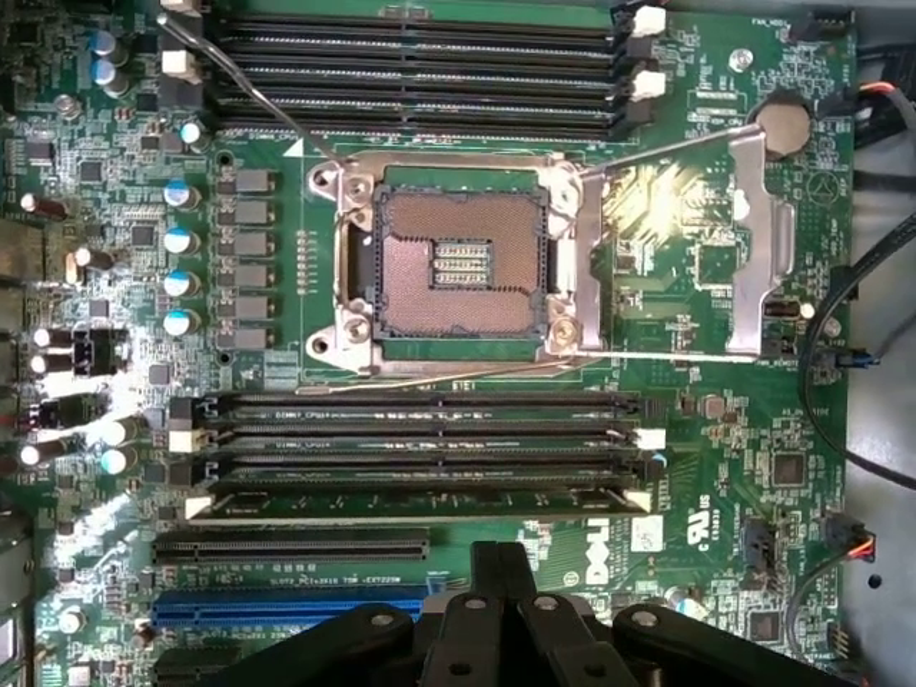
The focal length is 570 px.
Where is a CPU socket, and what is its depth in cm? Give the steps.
Pixel: (451, 258)
Endpoints: (376, 261), (546, 264)
Span in pixels = √((546 - 376)² + (264 - 261)²) = 170 px
Physical span ≈ 5.8 cm
Distance = focal length × physical span / span in pixels = 570 × 5.8 / 170 = 19.4 cm
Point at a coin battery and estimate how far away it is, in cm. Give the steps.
Pixel: (786, 120)
Endpoints: (776, 100), (796, 153)
Span in pixels = √((796 - 776)² + (153 - 100)²) = 57 px
Physical span ≈ 2.0 cm
Distance = focal length × physical span / span in pixels = 570 × 2.0 / 57 = 20.0 cm
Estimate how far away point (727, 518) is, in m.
0.20
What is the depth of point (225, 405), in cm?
18.1
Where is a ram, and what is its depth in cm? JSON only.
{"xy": [417, 501], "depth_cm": 18.2}
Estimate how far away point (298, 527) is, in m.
0.19
